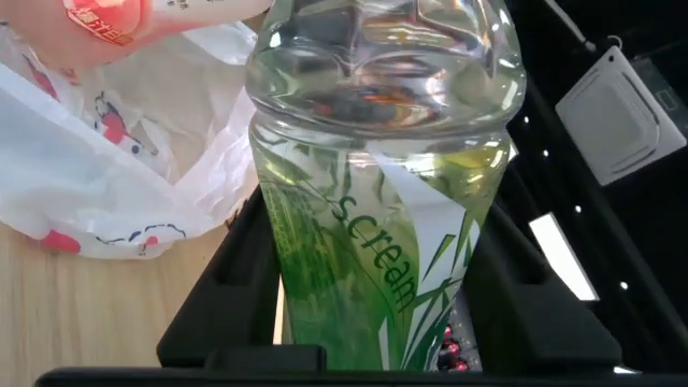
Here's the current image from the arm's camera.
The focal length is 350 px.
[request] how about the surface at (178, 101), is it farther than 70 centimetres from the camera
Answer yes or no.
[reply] no
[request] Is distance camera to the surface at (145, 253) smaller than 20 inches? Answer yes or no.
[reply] yes
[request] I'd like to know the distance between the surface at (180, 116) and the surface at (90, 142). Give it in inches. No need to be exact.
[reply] ~6 inches
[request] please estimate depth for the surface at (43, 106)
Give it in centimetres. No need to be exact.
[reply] Depth: 16 centimetres.
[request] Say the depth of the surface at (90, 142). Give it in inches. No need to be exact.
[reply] Looks like 7 inches.
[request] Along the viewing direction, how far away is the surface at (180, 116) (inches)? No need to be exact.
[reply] About 13 inches from the camera.
